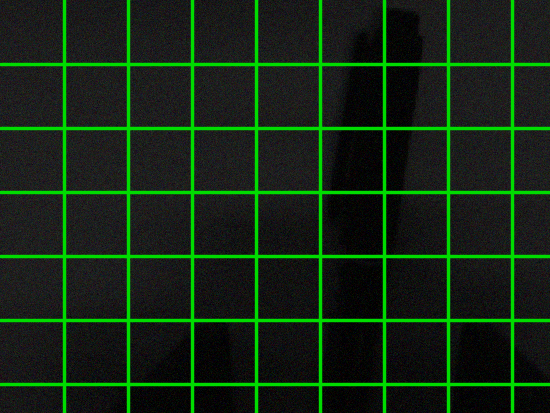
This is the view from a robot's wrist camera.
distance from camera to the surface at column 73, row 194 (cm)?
13.3

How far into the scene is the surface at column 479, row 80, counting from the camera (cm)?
13.2

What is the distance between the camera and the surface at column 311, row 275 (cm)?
13.5

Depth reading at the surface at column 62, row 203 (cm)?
13.3

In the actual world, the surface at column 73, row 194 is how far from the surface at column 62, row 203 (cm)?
0.3

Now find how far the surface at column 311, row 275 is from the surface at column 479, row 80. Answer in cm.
5.3

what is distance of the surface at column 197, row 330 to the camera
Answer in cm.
11.6

